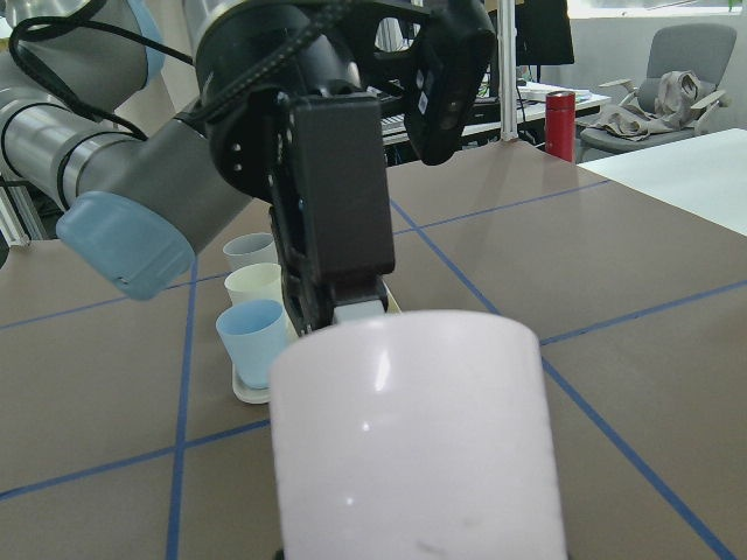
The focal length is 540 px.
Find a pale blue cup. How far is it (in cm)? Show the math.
Pixel: (250, 327)
Endpoints: (230, 356), (285, 330)
Size in the image = √((285 - 230)² + (356 - 330)²) = 61 px
Physical size ≈ 6.6 cm
Depth = focal length · physical size / size in the image = 540 · 6.6 / 61 = 58.4 cm
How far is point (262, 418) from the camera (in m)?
0.584
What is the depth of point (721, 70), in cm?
253.8
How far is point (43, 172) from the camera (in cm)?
40.3
